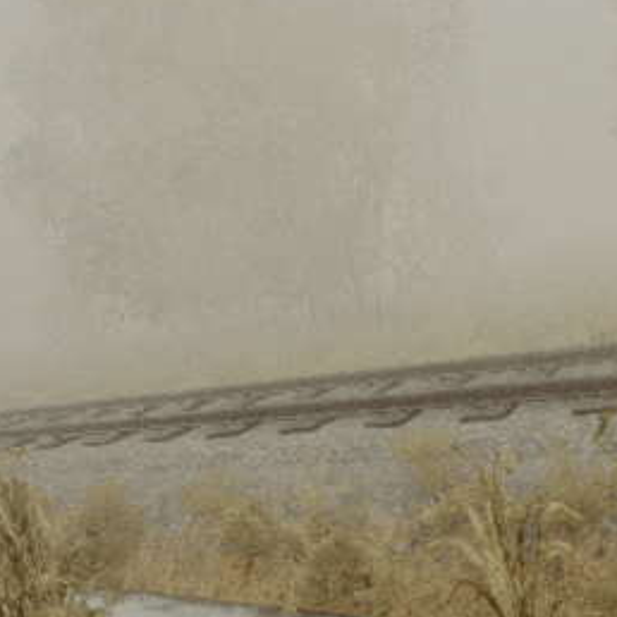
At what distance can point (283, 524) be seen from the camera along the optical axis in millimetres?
5550

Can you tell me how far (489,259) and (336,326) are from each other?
44.6ft

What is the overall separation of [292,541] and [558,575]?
6.85 ft

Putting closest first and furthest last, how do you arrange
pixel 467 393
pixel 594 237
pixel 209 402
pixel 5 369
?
1. pixel 467 393
2. pixel 209 402
3. pixel 5 369
4. pixel 594 237

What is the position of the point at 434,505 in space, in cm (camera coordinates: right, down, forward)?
(86, 136, 500)

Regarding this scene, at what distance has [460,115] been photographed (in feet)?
109

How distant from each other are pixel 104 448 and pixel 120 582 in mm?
3083

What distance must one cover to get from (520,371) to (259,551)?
3.86 metres

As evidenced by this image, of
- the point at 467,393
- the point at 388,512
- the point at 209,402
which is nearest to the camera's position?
the point at 388,512

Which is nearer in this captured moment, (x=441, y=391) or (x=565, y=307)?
(x=441, y=391)

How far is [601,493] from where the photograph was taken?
4.79m

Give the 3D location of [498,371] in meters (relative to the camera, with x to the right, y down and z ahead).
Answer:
(2.13, 0.76, 8.48)

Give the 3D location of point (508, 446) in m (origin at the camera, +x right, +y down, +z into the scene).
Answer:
(1.62, 1.14, 6.03)

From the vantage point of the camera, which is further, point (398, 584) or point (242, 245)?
point (242, 245)

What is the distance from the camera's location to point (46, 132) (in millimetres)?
29175

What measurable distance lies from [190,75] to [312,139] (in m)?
5.50

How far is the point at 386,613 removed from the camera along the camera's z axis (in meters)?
4.72

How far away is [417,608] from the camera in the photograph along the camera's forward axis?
4407 mm

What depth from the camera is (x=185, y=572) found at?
601 centimetres

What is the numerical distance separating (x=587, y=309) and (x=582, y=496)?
9.89 m

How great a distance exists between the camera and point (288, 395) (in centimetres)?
1018

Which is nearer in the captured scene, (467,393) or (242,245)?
(467,393)

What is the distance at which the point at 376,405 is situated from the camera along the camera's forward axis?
767cm
